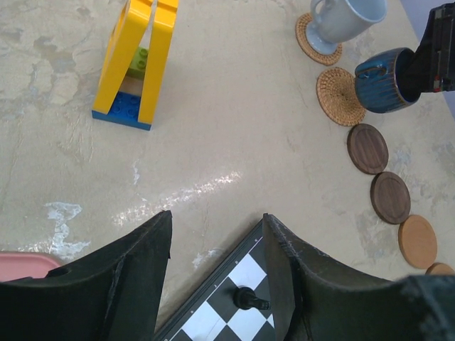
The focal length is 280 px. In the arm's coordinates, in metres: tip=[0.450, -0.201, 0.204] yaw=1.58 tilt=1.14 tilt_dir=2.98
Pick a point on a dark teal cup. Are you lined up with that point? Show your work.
Dark teal cup: pixel (379, 95)
Where the gripper would land, going straight down: (163, 234)
Gap right in the picture ≈ 0.269 m
Gap up in the picture ≈ 0.190 m
Picture right, in the arm's axes = (cos(yaw), sin(yaw)) = (cos(1.58), sin(1.58)) = (-0.009, 1.000)
Picture up, in the arm's axes = (-sin(yaw), cos(yaw)) = (-1.000, -0.009)
Move = gap right * picture right + gap up * picture up = 0.269 * (-0.009, 1.000) + 0.190 * (-1.000, -0.009) = (-0.192, 0.267) m
New position = tip + move = (0.450, -0.201) + (-0.192, 0.267) = (0.258, 0.066) m
Length of the move = sqrt((-0.192)^2 + 0.267^2) = 0.329 m
Lined up (within 0.02 m)? 0.329 >= 0.02, so no
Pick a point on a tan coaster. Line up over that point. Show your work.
Tan coaster: pixel (335, 90)
Where the gripper would land, going straight down: (163, 234)
Gap right in the picture ≈ 0.269 m
Gap up in the picture ≈ 0.244 m
Picture right, in the arm's axes = (cos(yaw), sin(yaw)) = (cos(1.58), sin(1.58)) = (-0.009, 1.000)
Picture up, in the arm's axes = (-sin(yaw), cos(yaw)) = (-1.000, -0.009)
Move = gap right * picture right + gap up * picture up = 0.269 * (-0.009, 1.000) + 0.244 * (-1.000, -0.009) = (-0.246, 0.267) m
New position = tip + move = (0.450, -0.201) + (-0.246, 0.267) = (0.204, 0.066) m
Length of the move = sqrt((-0.246)^2 + 0.267^2) = 0.363 m
Lined up already (within 0.02 m)? 0.363 >= 0.02, so no
